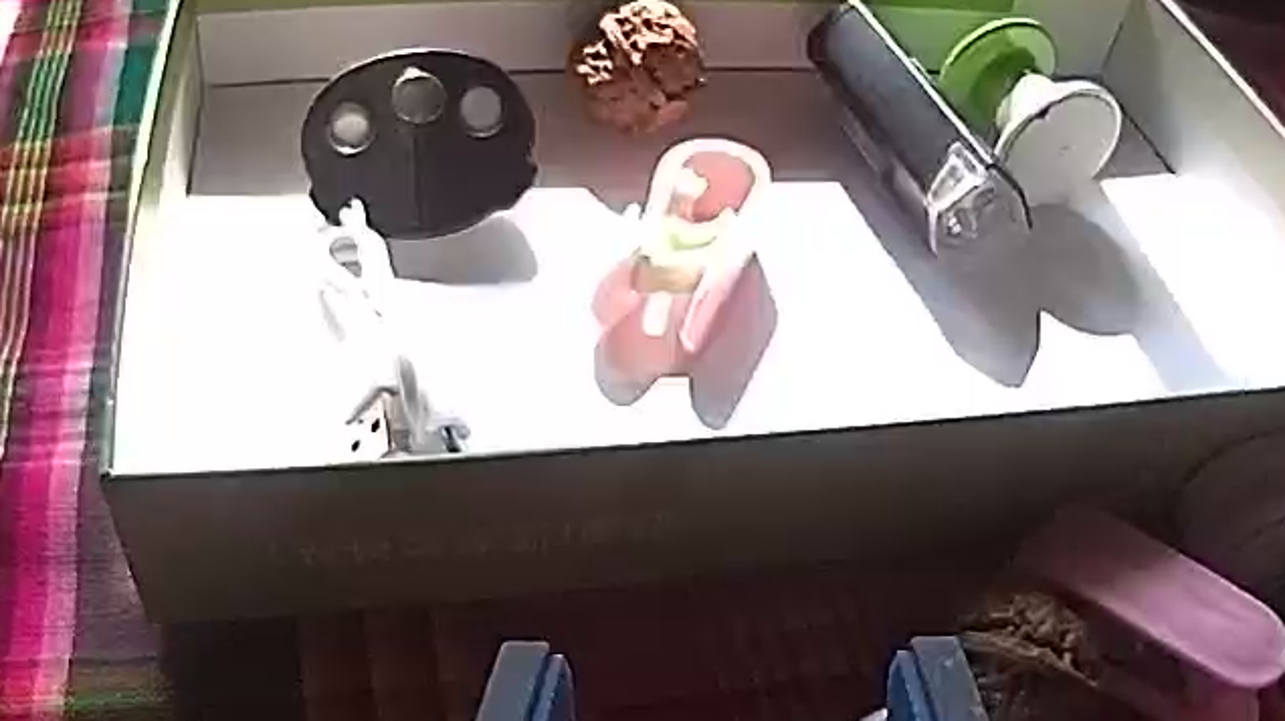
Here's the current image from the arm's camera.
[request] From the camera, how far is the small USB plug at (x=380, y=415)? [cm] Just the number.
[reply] 19.5
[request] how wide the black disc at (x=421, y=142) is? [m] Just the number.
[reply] 0.047
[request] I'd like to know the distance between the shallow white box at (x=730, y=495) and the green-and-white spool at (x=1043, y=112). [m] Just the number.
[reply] 0.131
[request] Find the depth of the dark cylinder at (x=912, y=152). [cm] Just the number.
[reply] 25.7
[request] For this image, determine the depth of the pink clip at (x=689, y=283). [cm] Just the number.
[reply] 23.0
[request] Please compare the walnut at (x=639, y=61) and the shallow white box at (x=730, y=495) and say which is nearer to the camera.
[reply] shallow white box
